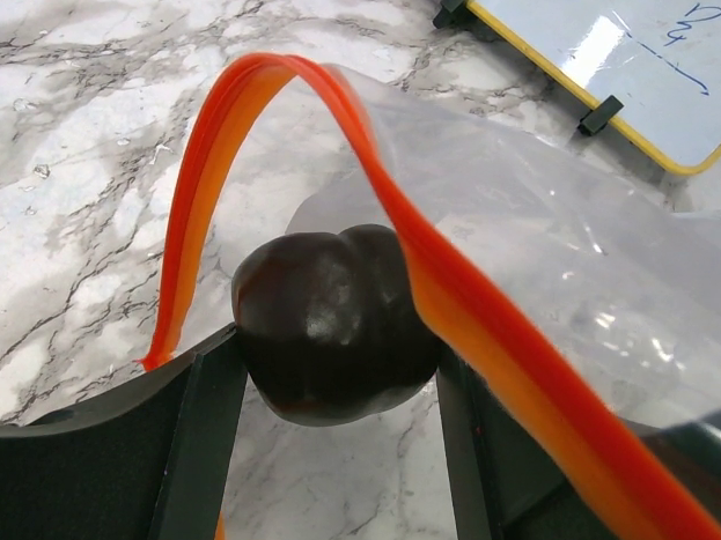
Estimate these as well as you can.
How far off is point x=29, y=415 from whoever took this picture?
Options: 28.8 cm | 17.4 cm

17.4 cm

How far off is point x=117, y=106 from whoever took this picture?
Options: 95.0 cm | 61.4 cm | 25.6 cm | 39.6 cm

25.6 cm

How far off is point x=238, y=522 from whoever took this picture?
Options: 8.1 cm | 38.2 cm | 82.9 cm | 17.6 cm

17.6 cm

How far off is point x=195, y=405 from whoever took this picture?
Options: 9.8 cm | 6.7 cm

9.8 cm

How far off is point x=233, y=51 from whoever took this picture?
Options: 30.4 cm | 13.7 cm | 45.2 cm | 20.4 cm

30.4 cm

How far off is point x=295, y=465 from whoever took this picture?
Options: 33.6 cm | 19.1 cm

19.1 cm

